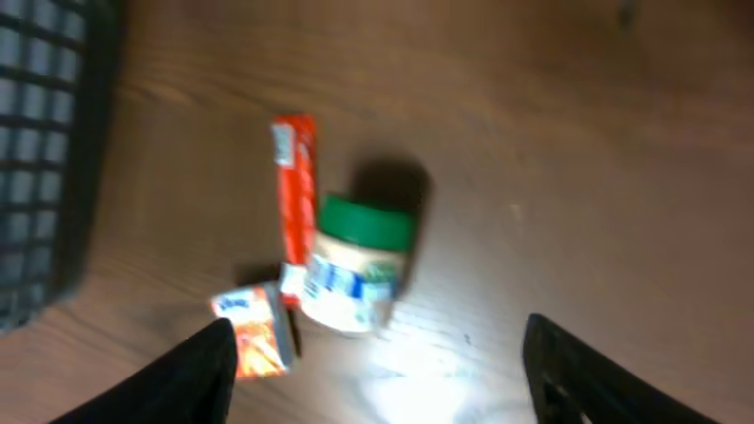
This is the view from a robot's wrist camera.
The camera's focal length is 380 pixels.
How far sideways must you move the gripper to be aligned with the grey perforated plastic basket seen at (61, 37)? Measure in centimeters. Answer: 26.3 centimeters to the left.
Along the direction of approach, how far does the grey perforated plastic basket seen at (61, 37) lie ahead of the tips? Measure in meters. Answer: 0.275 meters.
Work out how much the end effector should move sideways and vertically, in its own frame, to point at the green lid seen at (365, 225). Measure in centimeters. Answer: 0.6 centimeters to the left; 3.7 centimeters down.
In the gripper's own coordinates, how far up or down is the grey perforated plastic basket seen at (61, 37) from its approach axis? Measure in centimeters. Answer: 7.2 centimeters up.
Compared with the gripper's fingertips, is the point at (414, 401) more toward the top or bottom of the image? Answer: Bottom.
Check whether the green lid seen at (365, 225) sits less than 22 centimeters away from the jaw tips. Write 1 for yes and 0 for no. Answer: 1
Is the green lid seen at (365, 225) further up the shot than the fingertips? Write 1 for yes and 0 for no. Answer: 1.
